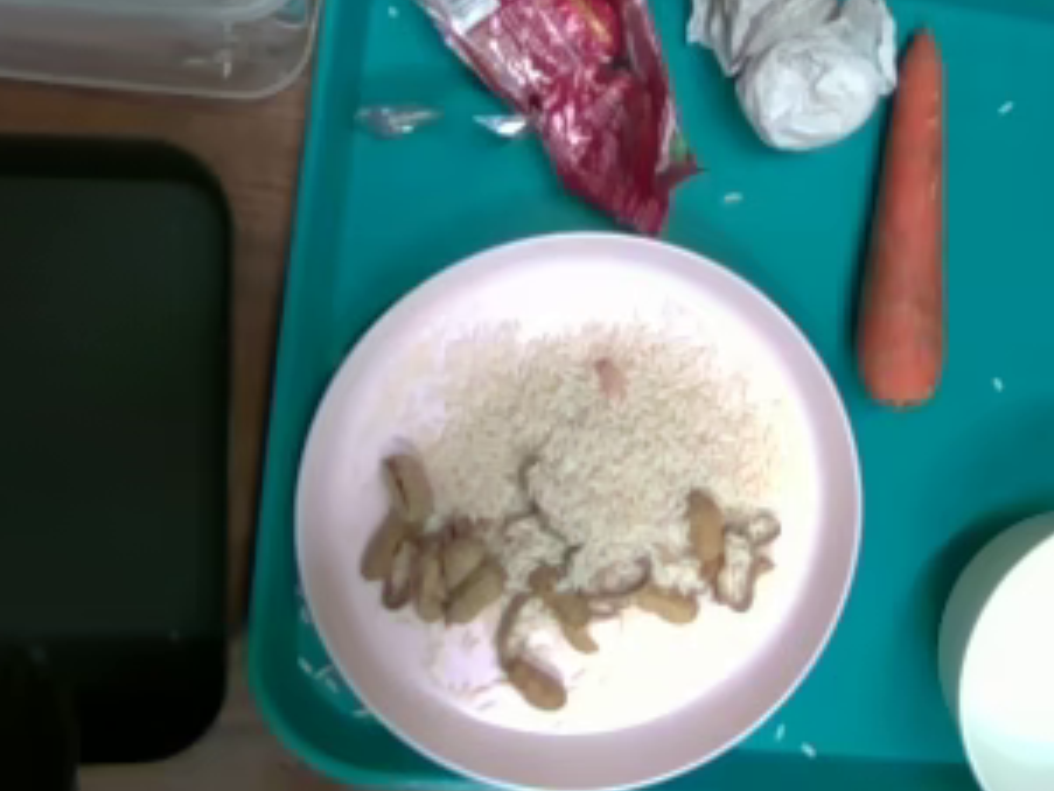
Comparing the paper ball with the plate at (369, 372), the longer one in reality is the plate.
The way the plate at (369, 372) must go, vertically in the frame, to land at the red wrapper is up.
The carrot is placed, relative to the plate at (369, 372), to the right in this shot.
